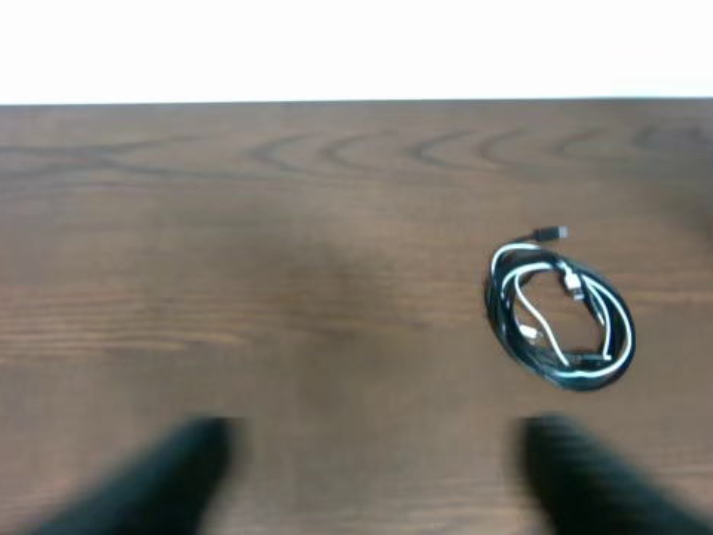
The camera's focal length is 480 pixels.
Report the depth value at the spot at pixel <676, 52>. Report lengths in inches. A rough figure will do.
26 in
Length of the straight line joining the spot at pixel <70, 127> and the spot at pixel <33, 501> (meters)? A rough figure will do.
0.44 m
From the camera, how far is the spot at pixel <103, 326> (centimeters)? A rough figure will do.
48 cm
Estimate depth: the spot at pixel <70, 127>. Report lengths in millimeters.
619 mm
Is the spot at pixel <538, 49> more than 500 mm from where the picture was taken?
yes
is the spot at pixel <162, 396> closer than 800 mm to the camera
yes
